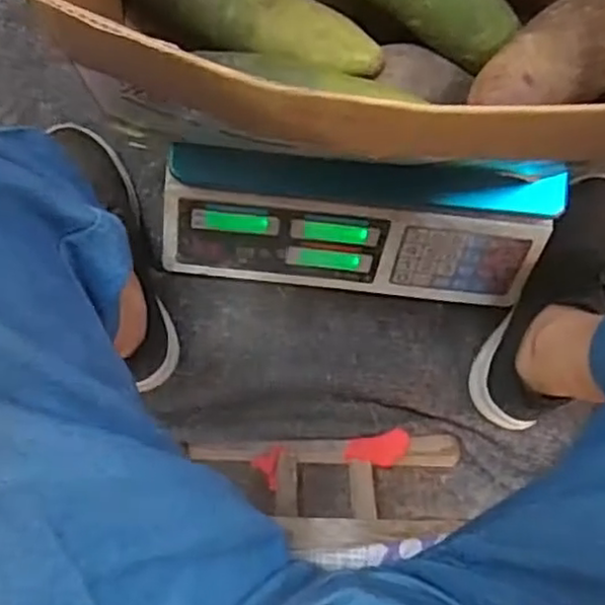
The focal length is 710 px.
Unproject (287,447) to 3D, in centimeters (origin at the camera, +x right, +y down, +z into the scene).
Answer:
(-1.4, 13.4, 66.2)

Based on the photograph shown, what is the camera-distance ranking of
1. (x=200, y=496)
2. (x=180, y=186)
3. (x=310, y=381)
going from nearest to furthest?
(x=200, y=496) → (x=180, y=186) → (x=310, y=381)

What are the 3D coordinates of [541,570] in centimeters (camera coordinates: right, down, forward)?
(11.8, 13.2, 36.3)

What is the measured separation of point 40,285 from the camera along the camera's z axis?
24.7 cm

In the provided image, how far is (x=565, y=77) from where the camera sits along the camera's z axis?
0.440 meters

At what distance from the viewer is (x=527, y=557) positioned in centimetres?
36.8

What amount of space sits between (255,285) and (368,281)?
105mm

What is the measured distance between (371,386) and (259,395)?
10.4 centimetres

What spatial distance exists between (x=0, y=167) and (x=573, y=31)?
0.364m

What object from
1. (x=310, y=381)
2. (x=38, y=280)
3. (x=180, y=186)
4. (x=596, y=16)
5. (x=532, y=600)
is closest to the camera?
(x=38, y=280)

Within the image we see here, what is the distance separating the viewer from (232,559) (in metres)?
0.351

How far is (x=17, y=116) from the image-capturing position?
2.132 ft

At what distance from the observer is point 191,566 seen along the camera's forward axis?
0.324 meters

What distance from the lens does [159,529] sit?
29.7 centimetres

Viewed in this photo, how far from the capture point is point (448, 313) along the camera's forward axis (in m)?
0.675

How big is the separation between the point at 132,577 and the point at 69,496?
6.7cm

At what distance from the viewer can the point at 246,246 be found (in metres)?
0.626

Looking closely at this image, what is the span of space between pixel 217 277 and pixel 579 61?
35.3 cm

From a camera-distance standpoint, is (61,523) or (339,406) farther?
(339,406)

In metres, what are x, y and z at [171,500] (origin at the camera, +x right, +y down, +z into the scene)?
(-0.054, 0.082, 0.296)

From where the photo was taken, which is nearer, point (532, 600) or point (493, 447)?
point (532, 600)

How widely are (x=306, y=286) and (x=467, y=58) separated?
0.264 meters

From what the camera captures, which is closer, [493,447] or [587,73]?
[587,73]
